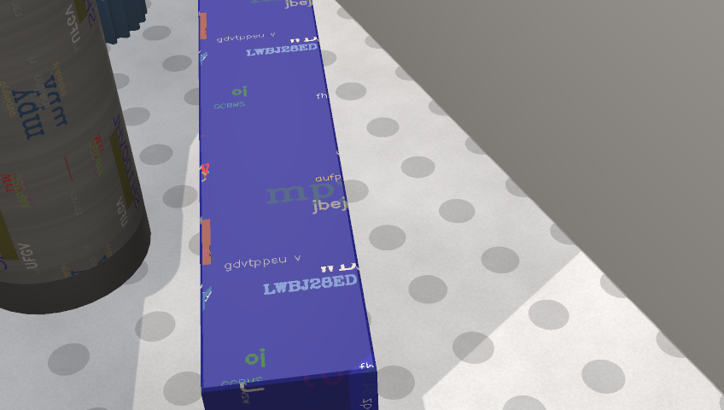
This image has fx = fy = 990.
1. Where along the depth axis is pixel (666, 289), counting from the camera (centimetres)?
75.1
2. What depth does the camera see pixel (259, 207) at (centimetres)?
31.2
3. Could you estimate how far pixel (35, 43) is from the camera (centimetres)?
27.4
